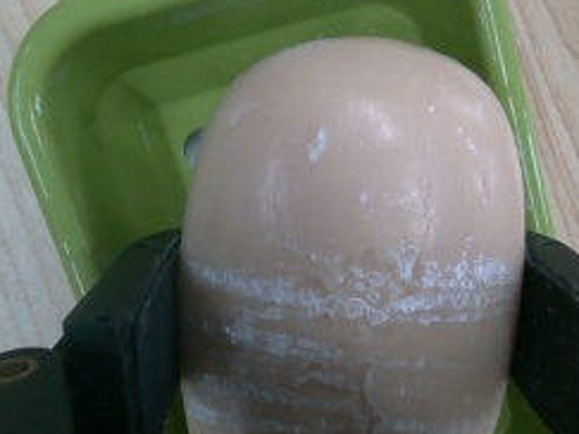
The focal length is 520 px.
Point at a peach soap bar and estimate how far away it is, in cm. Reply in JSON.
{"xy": [356, 263], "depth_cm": 7.5}
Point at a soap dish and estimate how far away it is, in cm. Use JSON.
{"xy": [63, 96], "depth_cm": 9.8}
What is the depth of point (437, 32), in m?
0.111
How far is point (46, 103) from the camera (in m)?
0.094
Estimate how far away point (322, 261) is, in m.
0.076
